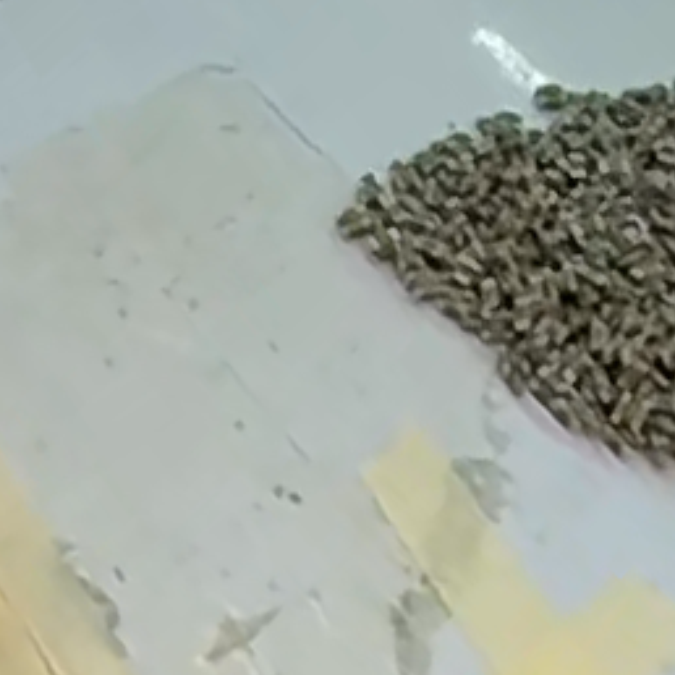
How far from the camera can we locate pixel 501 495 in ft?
0.820

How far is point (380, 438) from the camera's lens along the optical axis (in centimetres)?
25.4

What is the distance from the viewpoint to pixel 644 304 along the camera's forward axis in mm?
263

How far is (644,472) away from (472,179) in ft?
0.215

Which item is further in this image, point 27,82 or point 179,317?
point 27,82

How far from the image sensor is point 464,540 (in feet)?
0.801

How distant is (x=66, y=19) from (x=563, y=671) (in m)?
0.167

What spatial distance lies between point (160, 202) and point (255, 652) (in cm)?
9.1

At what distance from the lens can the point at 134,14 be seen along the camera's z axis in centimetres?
31.0

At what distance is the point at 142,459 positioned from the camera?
245 millimetres

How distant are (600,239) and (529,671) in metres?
0.081

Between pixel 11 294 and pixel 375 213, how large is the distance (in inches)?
2.73

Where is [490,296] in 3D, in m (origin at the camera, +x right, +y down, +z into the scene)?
(0.028, -0.007, 0.268)

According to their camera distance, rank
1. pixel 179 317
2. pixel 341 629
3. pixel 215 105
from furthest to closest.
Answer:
pixel 215 105 > pixel 179 317 > pixel 341 629

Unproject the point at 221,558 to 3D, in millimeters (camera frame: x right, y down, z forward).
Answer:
(-19, 35, 237)

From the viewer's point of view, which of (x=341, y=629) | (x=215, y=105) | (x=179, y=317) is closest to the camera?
(x=341, y=629)

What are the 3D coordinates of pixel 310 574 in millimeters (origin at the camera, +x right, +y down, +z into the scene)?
(-4, 37, 238)

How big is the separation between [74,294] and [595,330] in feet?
0.305

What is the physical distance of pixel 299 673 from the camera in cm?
22.7

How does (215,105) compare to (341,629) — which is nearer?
(341,629)

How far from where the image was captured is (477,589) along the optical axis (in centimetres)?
23.9

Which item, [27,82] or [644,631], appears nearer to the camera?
[644,631]

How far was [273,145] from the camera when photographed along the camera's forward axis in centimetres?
29.1
